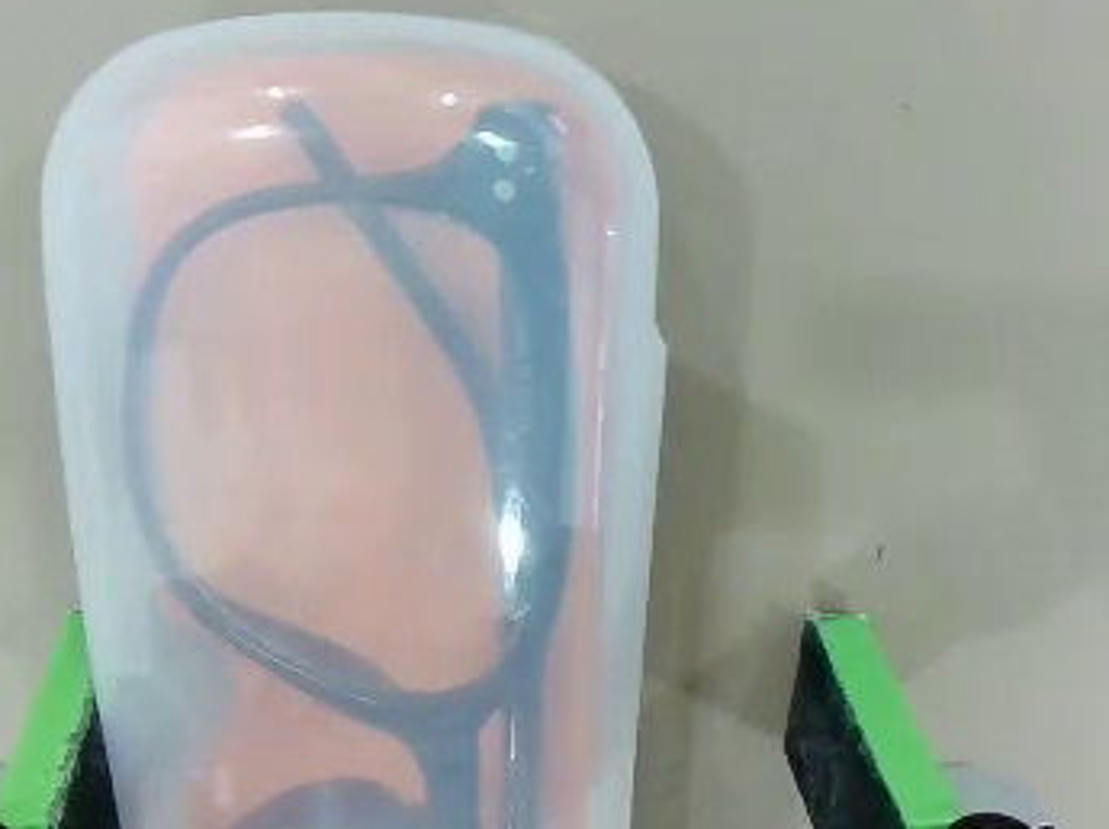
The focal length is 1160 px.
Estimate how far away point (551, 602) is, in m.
0.122
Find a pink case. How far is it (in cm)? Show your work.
Position in the image: (348, 383)
Edge pixels: (74, 560), (651, 509)
Size in pixels = √((651 - 74)² + (560 - 509)²) = 579 px
Real size ≈ 6.2 cm
Depth = focal length × real size / size in pixels = 1160 × 6.2 / 579 = 12.4 cm
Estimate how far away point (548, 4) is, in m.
0.127
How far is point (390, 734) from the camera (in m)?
0.122
